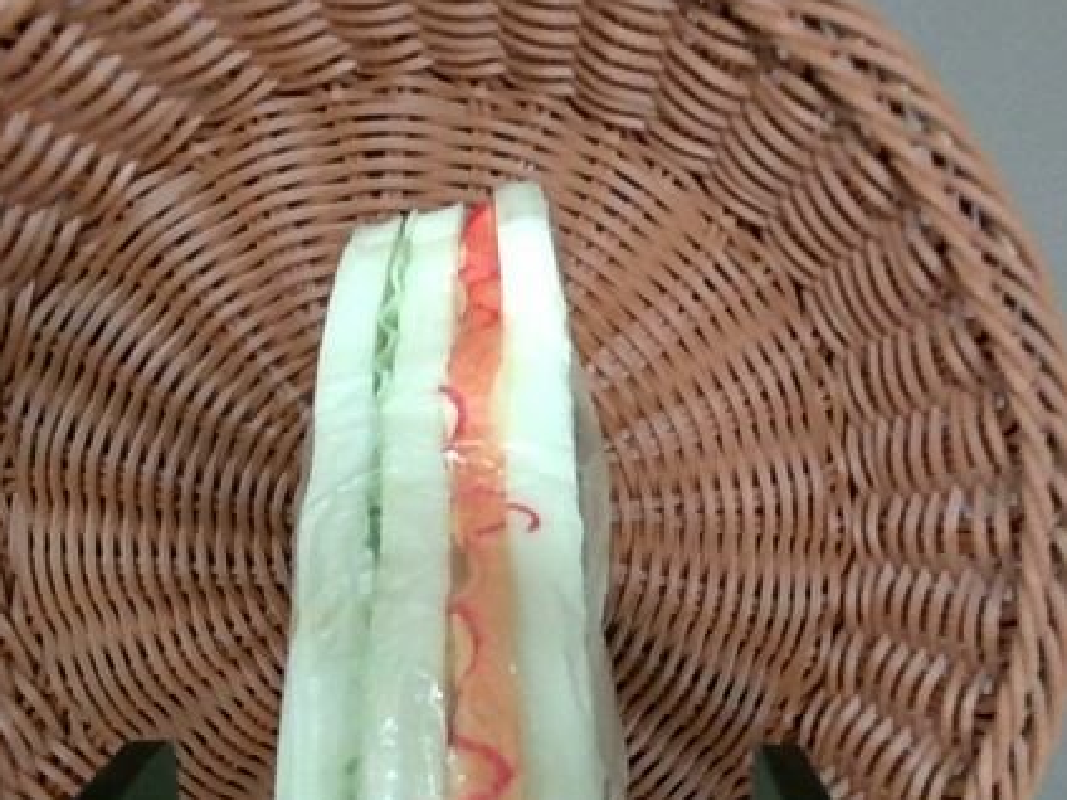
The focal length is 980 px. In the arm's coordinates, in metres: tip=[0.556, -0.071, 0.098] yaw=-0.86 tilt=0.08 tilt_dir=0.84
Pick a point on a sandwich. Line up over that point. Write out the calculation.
Sandwich: at (449, 662)
Where the gripper would land: (473, 758)
Error right in the picture ~ -0.002 m
Error up in the picture ~ 0.021 m
Picture right, in the arm's axes = (cos(yaw), sin(yaw)) = (cos(-0.86), sin(-0.86)) = (0.652, -0.758)
Picture up, in the arm's axes = (-sin(yaw), cos(yaw)) = (0.758, 0.652)
Move = error right * picture right + error up * picture up = -0.002 * (0.652, -0.758) + 0.021 * (0.758, 0.652) = (0.015, 0.015) m
Goal = tip + move = (0.556, -0.071) + (0.015, 0.015) = (0.571, -0.056) m
Distance to move = sqrt(0.015**2 + 0.015**2) = 0.021 m
Lined up before the move (within 0.02 m)? 0.021 >= 0.02, so no
